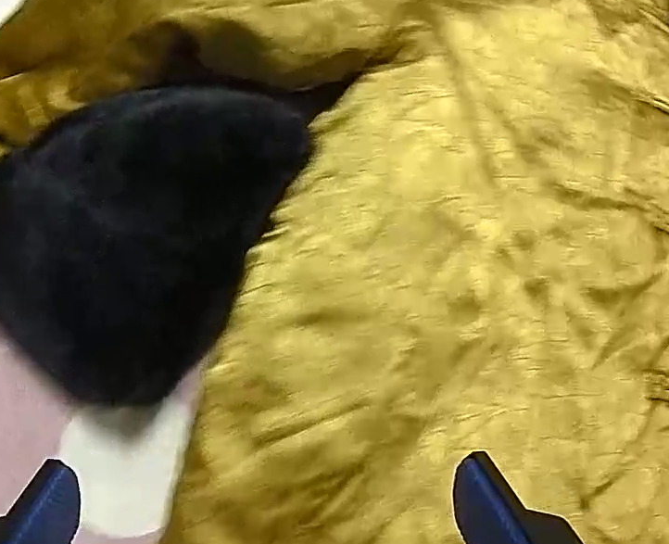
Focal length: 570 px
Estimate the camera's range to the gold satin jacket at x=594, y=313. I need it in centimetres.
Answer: approx. 23.9 centimetres
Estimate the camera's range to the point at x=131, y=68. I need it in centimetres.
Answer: approx. 23.1 centimetres
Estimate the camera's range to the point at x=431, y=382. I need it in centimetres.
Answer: approx. 22.0 centimetres
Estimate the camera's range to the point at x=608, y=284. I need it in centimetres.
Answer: approx. 24.4 centimetres
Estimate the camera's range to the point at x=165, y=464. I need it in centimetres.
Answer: approx. 22.4 centimetres
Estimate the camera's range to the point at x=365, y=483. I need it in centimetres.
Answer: approx. 20.3 centimetres
